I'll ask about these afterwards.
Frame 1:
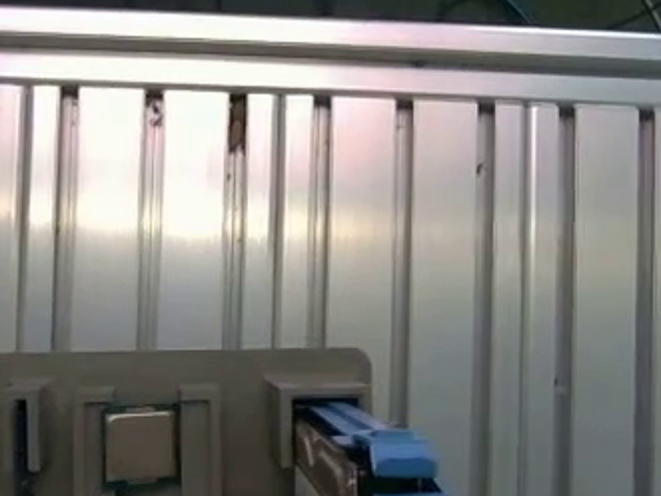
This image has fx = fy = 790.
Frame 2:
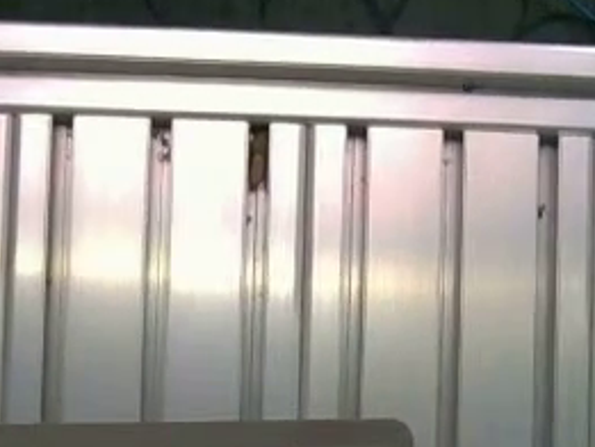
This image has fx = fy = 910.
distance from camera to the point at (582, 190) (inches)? The camera's distance to the point at (582, 190) comes out to 15.1 inches.
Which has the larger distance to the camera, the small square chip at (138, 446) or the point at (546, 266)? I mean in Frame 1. In terms of distance to the camera, between the small square chip at (138, 446) and the point at (546, 266) the larger belongs to the point at (546, 266).
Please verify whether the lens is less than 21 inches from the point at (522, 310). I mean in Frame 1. Yes.
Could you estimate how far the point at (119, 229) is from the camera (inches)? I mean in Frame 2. The range from the camera to the point at (119, 229) is 14.5 inches.
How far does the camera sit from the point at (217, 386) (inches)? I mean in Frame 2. The estimated depth of the point at (217, 386) from the camera is 14.1 inches.
